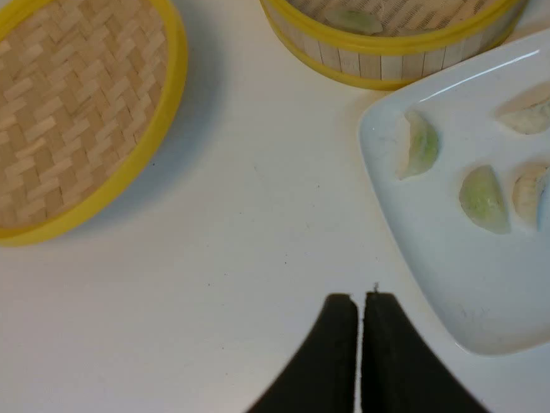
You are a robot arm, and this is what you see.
Input: Work out how long the dumpling is. Give it in cm. Leave out the unit.
Output: 5.2
Input: Judging by the image, how wide do you think the dumpling is (cm)? Leave out the unit.
Output: 3.5
Input: Measure the straight-line distance from the lid at (61, 105) to the dumpling at (486, 198). Give it in cm. Leave out the unit.
Output: 37.7
